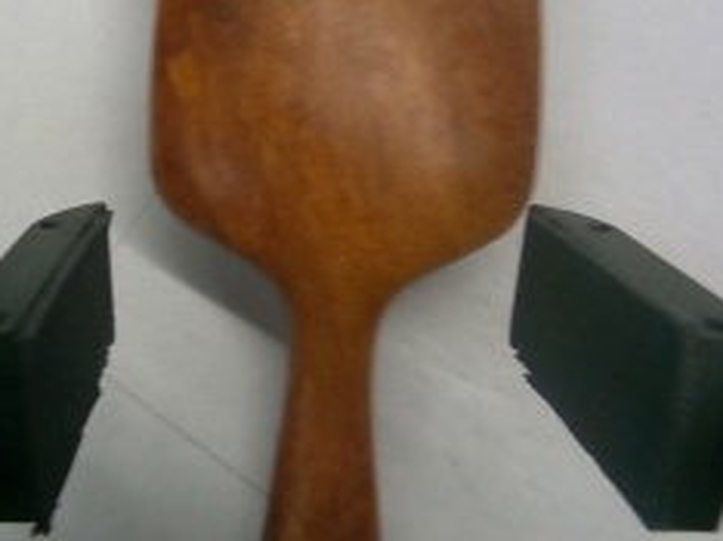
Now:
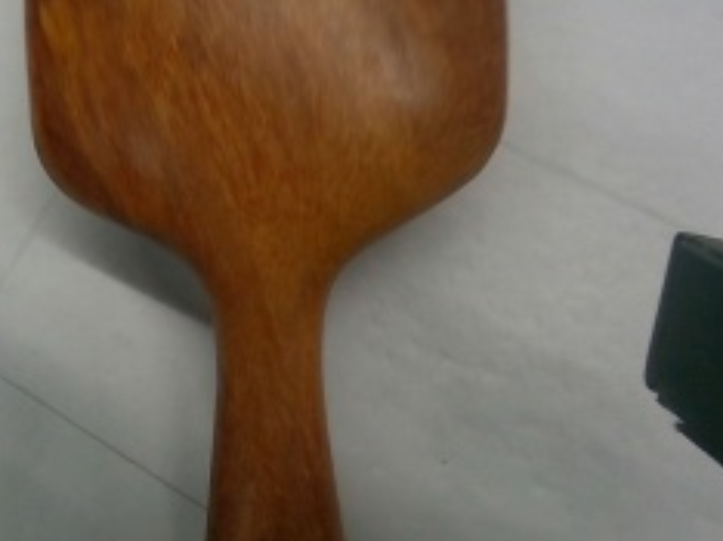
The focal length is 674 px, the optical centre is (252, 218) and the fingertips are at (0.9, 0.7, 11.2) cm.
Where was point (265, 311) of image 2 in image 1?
[335, 324]
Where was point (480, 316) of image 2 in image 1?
[494, 347]
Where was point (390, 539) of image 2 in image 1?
[407, 523]
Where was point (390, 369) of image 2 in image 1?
[417, 383]
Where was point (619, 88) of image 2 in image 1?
[619, 169]
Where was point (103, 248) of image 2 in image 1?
[182, 261]
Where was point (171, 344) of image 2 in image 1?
[236, 347]
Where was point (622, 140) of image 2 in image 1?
[619, 213]
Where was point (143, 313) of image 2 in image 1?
[213, 319]
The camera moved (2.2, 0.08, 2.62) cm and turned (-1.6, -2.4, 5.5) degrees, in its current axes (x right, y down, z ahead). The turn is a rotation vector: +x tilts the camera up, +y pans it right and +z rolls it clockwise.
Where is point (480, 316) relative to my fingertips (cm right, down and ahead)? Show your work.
Match in image 1: (494, 347)
Lens distortion: small
Without the rotation = (494, 347) rotated by (1.6, 2.4, -5.5) degrees = (536, 304)
Shift in x = 536 - 480 = 56 px
Pixels from centre = 536 - 252 = 284 px
Depth = (focal length * move right - pixels from centre * move ahead) / shift = (674 * 2.2 - 284 * 2.62) / 56 = (1482.8 - 744.08) / 56 = 738.72 / 56 = 13.2 cm
Right of the camera = (x - centre x) * depth / focal length = (480 - 252) * 13.2 / 674 = 4.5 cm
Down from the camera = (y - centre y) * depth / focal length = (316 - 218) * 13.2 / 674 = 1.9 cm
Offset = (right, down, depth) - fingertips = (4.5, 1.9, 13.2) - (0.9, 0.7, 11.2) = (3.6, 1.2, 2.0) cm
Between the fingers? maybe
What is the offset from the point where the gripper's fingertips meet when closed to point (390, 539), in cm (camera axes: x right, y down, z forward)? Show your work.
Match in image 1: (407, 523)
Lens distortion: small
Without the rotation = (407, 523) rotated by (1.6, 2.4, -5.5) degrees = (463, 486)
Shift in x = 463 - 390 = 73 px
Pixels from centre = 463 - 252 = 211 px
Depth = (focal length * move right - pixels from centre * move ahead) / shift = (674 * 2.2 - 211 * 2.62) / 73 = (1482.8 - 552.82) / 73 = 929.98 / 73 = 12.7 cm
Right of the camera = (x - centre x) * depth / focal length = (390 - 252) * 12.7 / 674 = 2.6 cm
Down from the camera = (y - centre y) * depth / focal length = (539 - 218) * 12.7 / 674 = 6.0 cm
Offset = (right, down, depth) - fingertips = (2.6, 6.0, 12.7) - (0.9, 0.7, 11.2) = (1.7, 5.3, 1.5) cm
Between the fingers? no
